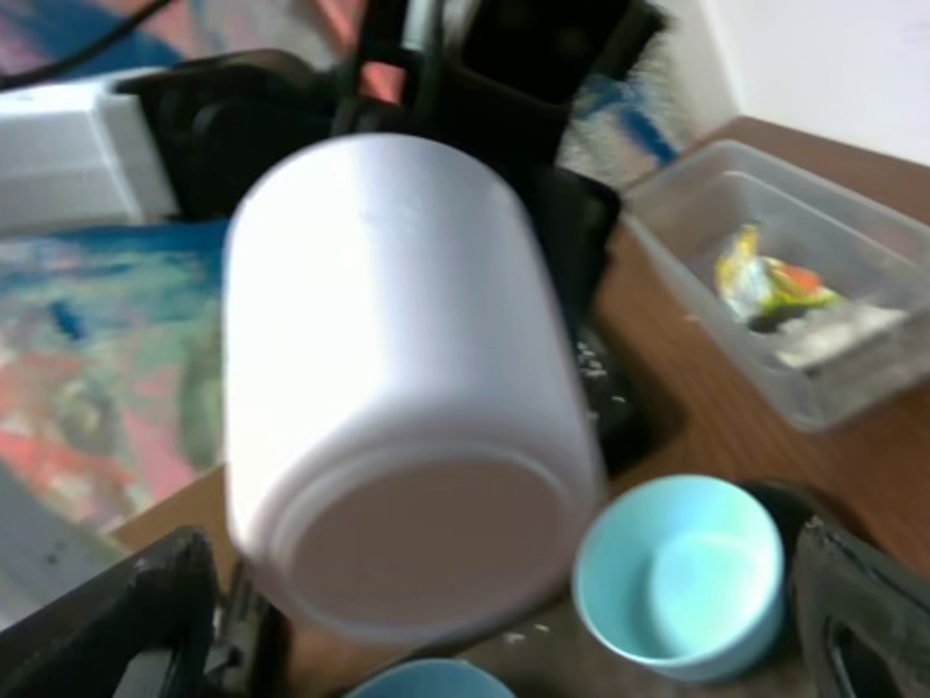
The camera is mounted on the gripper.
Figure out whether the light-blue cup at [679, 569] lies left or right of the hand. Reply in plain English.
From the hand's current position, the light-blue cup at [679, 569] is to the right.
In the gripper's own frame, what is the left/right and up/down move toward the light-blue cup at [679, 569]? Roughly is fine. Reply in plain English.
To center the light-blue cup at [679, 569] on the tool axis, the gripper moves 11 centimeters to the right and 22 centimeters down.
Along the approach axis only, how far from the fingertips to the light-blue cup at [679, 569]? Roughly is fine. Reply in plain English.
Along where the gripper points, the separation between its tips and the light-blue cup at [679, 569] is 23 centimeters.
